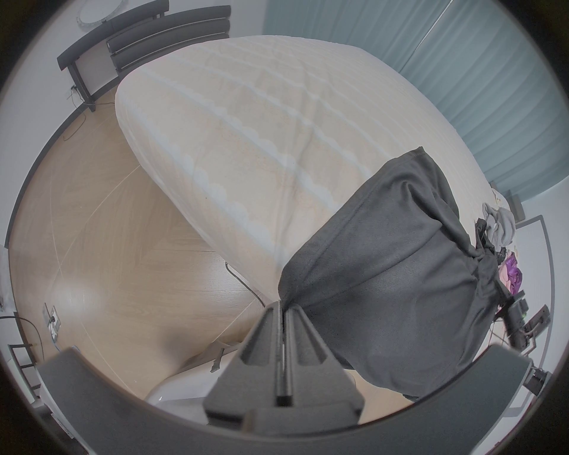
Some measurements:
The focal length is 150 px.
**With point 172,320 as zero, what's the depth of point 162,228? Tell me briefly.**
It's 0.078 m farther away.

**With point 294,235 as zero, what's the depth of point 217,101? Tell me briefly.**
It's 0.025 m farther away.

**With point 321,299 as zero, what's the depth of point 266,134? Tell me briefly.**
It's 0.032 m farther away.

**Determine the distance from point 217,101 to point 172,320. Tell me briefly.**
0.631 m

